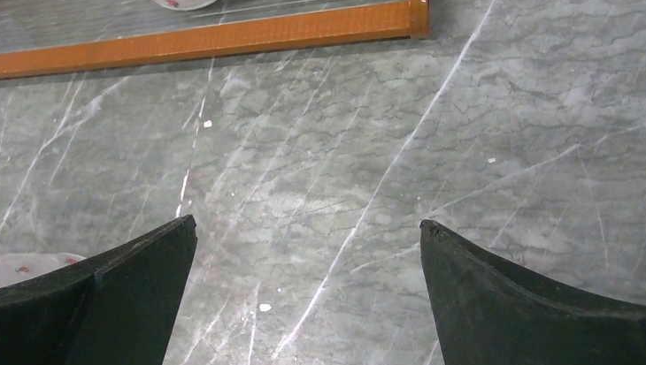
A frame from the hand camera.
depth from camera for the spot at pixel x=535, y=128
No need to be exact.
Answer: 225 mm.
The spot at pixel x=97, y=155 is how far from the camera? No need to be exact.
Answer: 322 mm.
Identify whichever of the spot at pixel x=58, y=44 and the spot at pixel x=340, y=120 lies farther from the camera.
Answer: The spot at pixel x=58, y=44.
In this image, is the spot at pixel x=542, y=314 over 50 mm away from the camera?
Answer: Yes.
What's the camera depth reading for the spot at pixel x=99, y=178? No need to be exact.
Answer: 318 mm.
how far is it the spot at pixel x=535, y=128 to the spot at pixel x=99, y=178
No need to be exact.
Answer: 327 mm.
